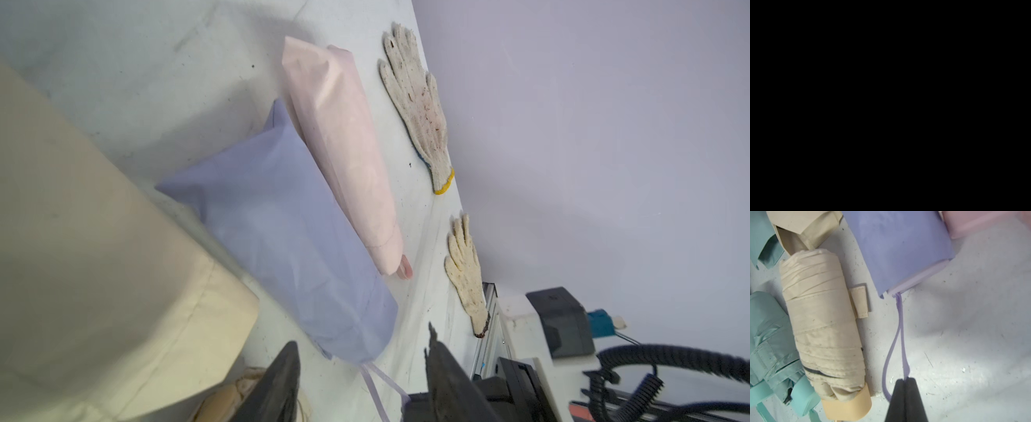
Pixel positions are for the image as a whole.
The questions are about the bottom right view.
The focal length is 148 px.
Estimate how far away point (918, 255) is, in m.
0.10
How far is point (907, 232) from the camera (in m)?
0.10
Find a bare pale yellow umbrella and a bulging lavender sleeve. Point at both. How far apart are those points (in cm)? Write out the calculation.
Bare pale yellow umbrella: pixel (823, 333), depth ≈ 13.0 cm
Bulging lavender sleeve: pixel (890, 226), depth ≈ 9.8 cm
Offset across the image ≈ 9.5 cm
Depth offset = 13.0 − 9.8 = 3.2 cm
Straight-line distance = √(offset across the image² + depth offset²) = √(9.5² + 3.2²) = 10.0 cm
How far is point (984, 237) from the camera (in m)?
0.11
